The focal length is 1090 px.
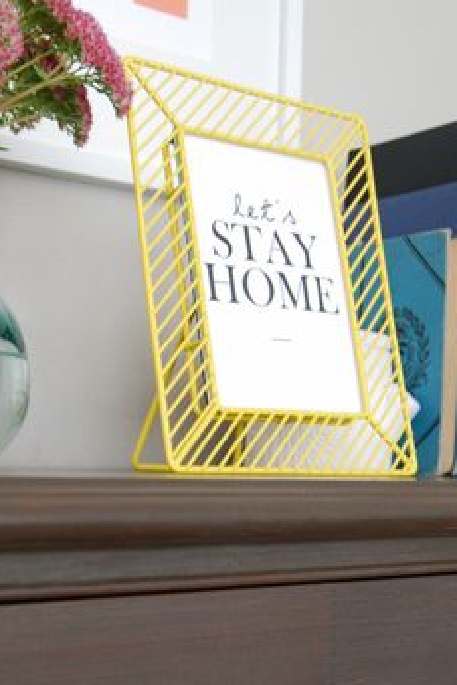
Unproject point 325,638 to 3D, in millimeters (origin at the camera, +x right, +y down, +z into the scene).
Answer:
(52, 158, 576)

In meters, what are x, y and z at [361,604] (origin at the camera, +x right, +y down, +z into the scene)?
(0.07, 0.14, 0.59)

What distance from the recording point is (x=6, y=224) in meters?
1.00

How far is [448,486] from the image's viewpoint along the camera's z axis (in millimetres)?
654

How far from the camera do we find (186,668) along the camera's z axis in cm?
52

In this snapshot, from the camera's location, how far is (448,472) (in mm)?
943

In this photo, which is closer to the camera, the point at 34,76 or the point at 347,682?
the point at 347,682

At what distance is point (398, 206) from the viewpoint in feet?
3.50

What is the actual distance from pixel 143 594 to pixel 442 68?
105cm

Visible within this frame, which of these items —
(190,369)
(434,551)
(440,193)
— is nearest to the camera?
(434,551)

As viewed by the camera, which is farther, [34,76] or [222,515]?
[34,76]

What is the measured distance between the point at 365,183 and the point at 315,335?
0.26 m

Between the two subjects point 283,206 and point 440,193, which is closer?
point 283,206

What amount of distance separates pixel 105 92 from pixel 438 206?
14.2 inches

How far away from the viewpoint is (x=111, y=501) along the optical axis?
477 mm

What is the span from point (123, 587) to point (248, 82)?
78 centimetres

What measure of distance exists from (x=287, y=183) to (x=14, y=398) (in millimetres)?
278

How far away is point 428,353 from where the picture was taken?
3.21 feet

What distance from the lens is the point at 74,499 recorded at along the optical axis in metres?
0.46

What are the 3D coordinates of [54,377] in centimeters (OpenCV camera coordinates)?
(-16, 3, 102)

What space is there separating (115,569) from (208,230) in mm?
356

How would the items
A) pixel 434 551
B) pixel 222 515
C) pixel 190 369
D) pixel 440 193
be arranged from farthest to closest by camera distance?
pixel 440 193 → pixel 190 369 → pixel 434 551 → pixel 222 515

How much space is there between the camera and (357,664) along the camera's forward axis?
0.59 metres
